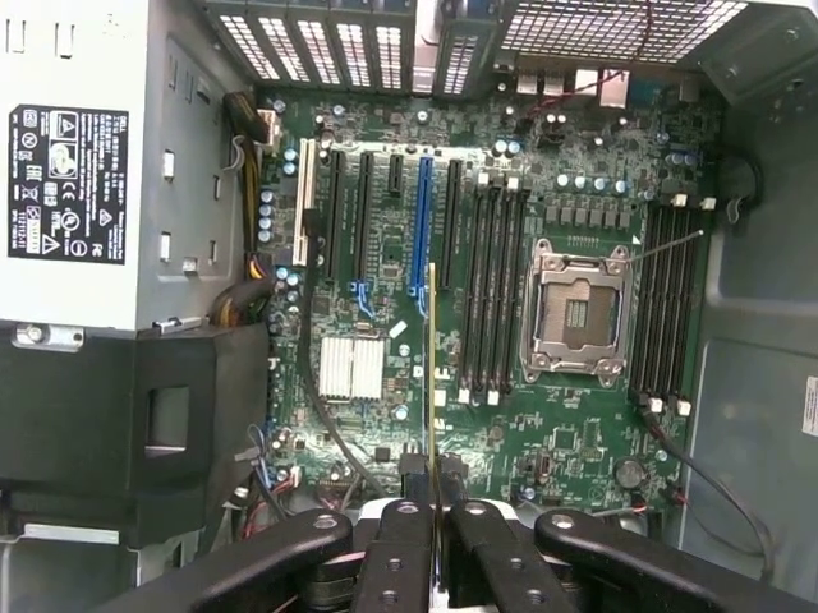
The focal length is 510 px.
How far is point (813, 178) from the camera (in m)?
0.275
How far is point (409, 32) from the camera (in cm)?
26.2
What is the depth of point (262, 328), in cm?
32.9
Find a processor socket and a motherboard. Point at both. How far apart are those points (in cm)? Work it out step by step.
Processor socket: at (578, 294), depth ≈ 35.9 cm
Motherboard: at (560, 216), depth ≈ 35.4 cm
Gap across the image ≈ 5.7 cm
Depth gap = 35.9 − 35.4 = 0.5 cm
Straight-line distance = √(gap across the image² + depth gap²) = √(5.7² + 0.5²) = 5.7 cm
